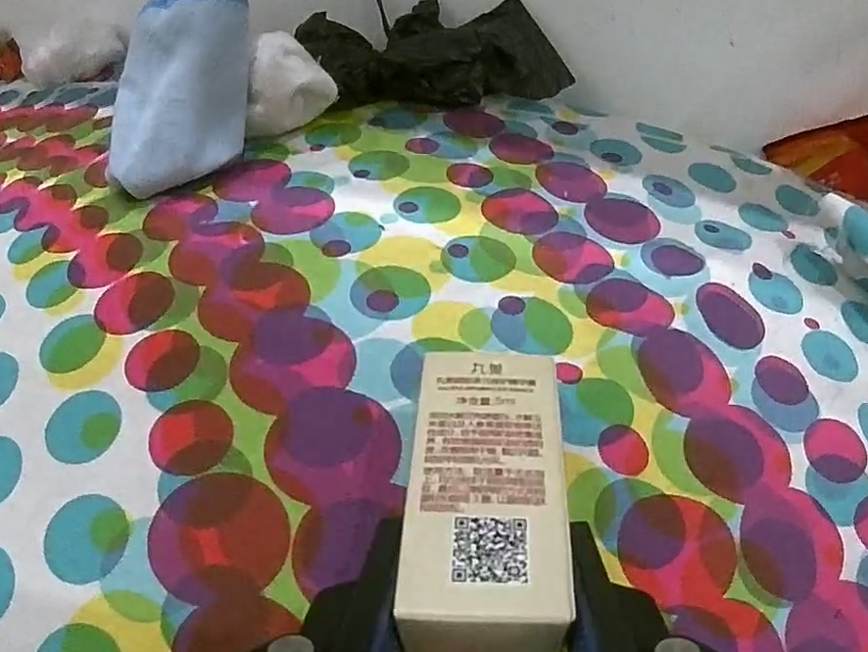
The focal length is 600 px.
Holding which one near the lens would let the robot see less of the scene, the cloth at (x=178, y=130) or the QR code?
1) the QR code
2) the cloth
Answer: 2
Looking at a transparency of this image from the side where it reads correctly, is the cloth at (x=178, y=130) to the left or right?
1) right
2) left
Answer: 2
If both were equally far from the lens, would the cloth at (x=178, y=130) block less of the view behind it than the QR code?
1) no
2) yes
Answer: 1
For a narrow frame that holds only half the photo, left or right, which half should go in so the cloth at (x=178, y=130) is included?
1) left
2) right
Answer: 1
